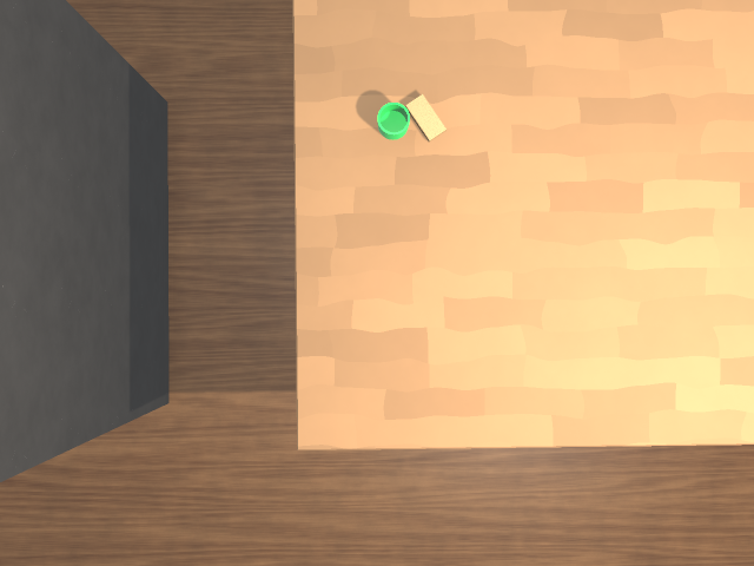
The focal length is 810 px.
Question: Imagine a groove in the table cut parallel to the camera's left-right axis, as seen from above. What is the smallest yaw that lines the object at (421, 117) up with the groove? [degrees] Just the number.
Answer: 56

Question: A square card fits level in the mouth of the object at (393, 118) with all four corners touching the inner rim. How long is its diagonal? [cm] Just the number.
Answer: 3.6

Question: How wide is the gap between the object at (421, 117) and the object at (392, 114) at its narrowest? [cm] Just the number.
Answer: 0.6

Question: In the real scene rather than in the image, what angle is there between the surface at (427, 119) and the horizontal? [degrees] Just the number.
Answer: 0

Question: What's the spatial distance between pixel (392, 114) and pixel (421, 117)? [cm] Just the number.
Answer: 3.8

